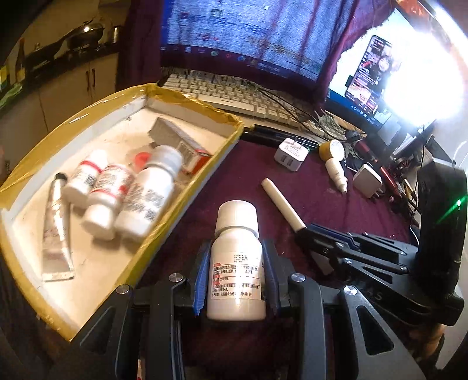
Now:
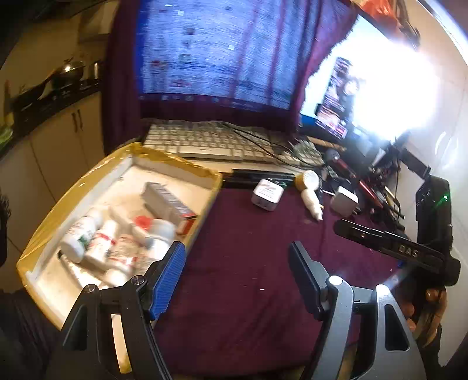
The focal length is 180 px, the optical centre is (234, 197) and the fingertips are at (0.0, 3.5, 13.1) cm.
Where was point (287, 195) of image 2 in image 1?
[311, 161]
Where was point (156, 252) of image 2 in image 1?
[153, 181]
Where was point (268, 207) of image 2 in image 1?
[292, 166]
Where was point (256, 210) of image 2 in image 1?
[278, 168]
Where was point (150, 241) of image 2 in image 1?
[148, 170]
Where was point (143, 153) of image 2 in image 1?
[159, 94]
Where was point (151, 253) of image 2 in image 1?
[146, 182]
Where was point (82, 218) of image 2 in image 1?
[76, 153]
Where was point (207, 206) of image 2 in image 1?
[225, 148]
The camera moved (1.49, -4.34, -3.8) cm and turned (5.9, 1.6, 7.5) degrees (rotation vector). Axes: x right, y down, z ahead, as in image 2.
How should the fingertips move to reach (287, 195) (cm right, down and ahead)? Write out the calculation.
Match in image 1: (311, 161)
Lens distortion: too large to triangulate
Estimated depth: about 32.8 cm
Right of the camera: about 10.0 cm
Down from the camera: about -0.4 cm
Offset = (right, down, depth) - fingertips = (10.0, -0.4, 32.8) - (0.0, 3.5, 13.1) = (10.0, -3.9, 19.7) cm
Would closing now pinch that exact spot? no
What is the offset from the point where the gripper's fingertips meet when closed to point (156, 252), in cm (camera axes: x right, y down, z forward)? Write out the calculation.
Match in image 1: (153, 181)
Lens distortion: too large to triangulate
Estimated depth: about 15.9 cm
Right of the camera: about -7.6 cm
Down from the camera: about 5.4 cm
Offset = (right, down, depth) - fingertips = (-7.6, 5.4, 15.9) - (0.0, 3.5, 13.1) = (-7.6, 1.9, 2.8) cm
Would closing now pinch that exact spot? no
